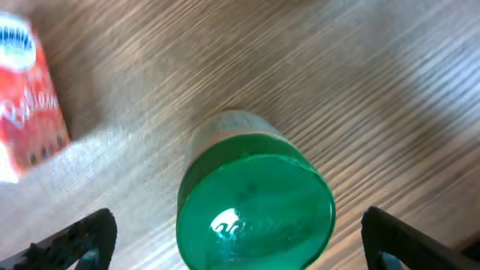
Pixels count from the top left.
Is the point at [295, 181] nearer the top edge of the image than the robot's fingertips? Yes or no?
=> yes
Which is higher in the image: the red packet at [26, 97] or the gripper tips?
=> the red packet at [26, 97]
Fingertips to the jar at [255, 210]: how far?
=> about 0.009 metres
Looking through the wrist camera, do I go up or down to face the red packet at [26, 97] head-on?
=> up
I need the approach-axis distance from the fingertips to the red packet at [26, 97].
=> about 0.042 metres
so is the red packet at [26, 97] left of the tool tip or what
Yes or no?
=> yes
